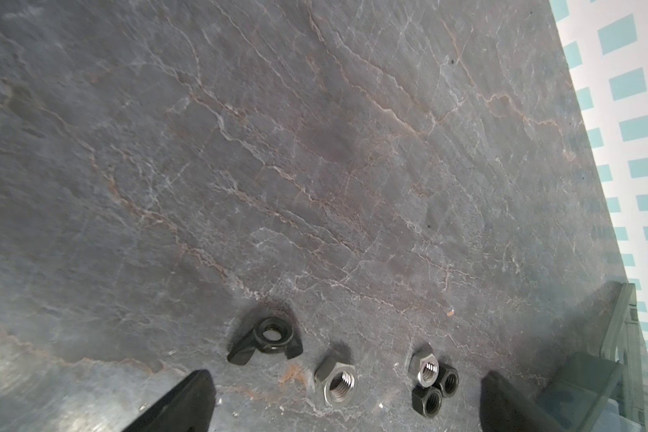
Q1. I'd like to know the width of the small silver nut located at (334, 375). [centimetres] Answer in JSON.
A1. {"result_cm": 2.7}

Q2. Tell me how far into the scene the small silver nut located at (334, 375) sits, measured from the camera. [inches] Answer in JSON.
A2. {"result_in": 6.2}

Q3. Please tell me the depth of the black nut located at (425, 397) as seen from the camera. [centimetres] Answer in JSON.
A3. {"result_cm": 19.9}

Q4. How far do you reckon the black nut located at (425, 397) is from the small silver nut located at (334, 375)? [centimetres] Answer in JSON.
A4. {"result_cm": 8.5}

